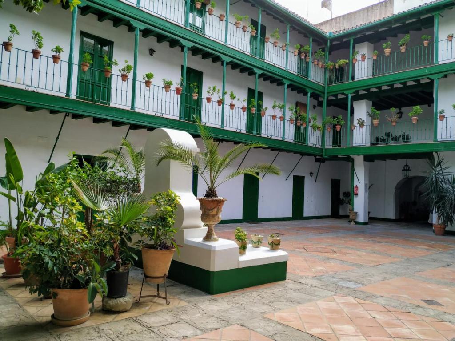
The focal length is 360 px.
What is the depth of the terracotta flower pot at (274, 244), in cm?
623.4
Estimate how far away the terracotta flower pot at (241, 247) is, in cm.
588.7
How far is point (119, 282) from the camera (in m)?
4.445
